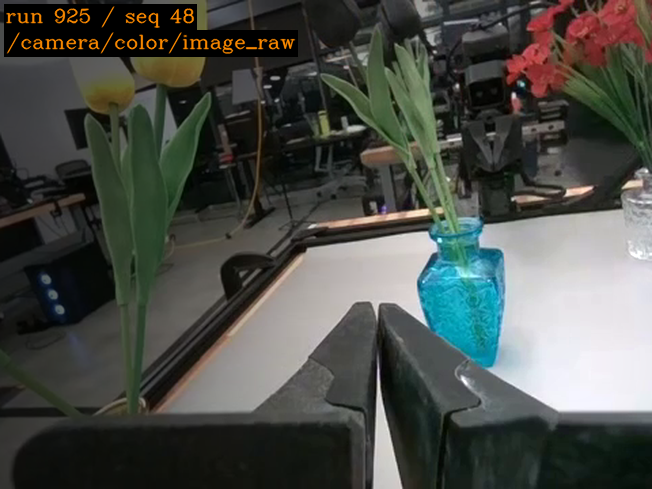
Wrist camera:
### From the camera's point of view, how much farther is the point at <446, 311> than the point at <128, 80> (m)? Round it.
0.1 m.

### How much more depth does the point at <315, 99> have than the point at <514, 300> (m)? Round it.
4.3 m.

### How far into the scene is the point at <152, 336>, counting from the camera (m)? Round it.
2.7 m.

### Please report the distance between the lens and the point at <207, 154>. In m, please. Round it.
5.1 m.

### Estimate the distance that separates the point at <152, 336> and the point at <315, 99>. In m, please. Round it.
3.2 m.

